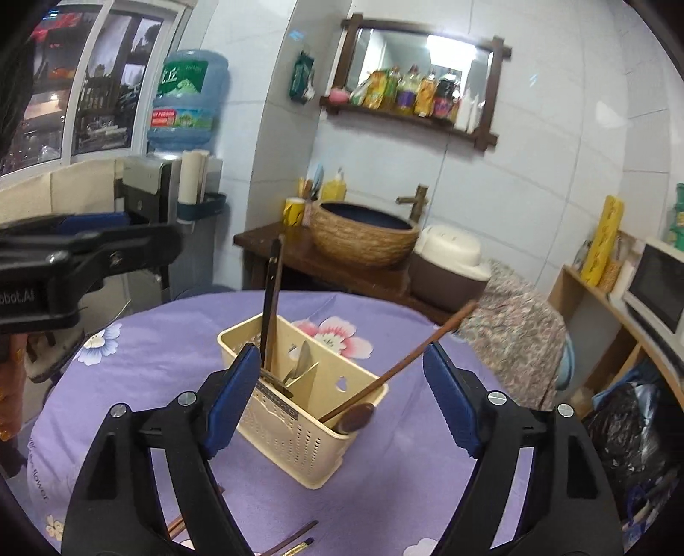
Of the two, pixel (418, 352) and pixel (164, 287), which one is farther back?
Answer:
Pixel (164, 287).
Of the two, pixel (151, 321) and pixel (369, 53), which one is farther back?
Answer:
Pixel (369, 53).
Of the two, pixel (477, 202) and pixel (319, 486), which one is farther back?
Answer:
Pixel (477, 202).
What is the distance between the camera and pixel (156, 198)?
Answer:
662 mm.
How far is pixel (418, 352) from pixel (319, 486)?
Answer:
198 mm.
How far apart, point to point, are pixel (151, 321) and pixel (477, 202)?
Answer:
1137 mm.
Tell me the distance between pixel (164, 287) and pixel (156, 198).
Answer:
326 mm.
